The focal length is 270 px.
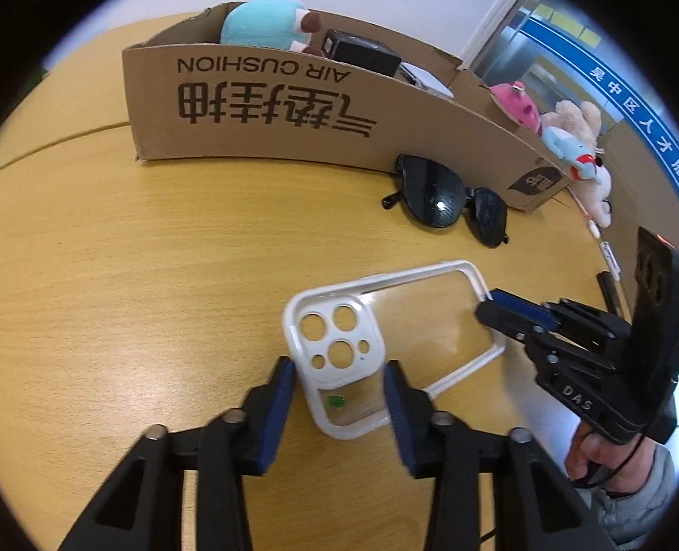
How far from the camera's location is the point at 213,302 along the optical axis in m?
0.12

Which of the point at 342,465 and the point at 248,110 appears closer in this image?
the point at 342,465

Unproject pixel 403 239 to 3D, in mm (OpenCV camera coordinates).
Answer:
(44, -25, 185)

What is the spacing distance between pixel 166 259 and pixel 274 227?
6.5cm

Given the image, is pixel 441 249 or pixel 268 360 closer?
pixel 268 360

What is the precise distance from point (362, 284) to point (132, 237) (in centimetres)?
13.9

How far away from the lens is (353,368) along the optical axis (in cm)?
13.4

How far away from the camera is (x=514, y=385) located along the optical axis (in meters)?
0.17

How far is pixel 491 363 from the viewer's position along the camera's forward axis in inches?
6.55

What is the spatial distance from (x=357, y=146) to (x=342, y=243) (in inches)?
2.83

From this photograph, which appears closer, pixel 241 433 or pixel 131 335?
pixel 241 433

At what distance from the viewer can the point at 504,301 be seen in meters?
0.17

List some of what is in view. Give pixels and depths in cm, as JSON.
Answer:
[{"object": "table", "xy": [116, 253], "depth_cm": 11.6}, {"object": "phone case", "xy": [394, 336], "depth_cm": 15.0}]

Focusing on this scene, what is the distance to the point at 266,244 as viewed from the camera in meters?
0.15

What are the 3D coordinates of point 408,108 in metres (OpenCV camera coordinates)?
(0.044, -0.107, 0.146)

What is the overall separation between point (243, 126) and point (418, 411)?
173 mm

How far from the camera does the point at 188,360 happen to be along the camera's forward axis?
0.11 m

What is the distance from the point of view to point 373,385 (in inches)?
5.25
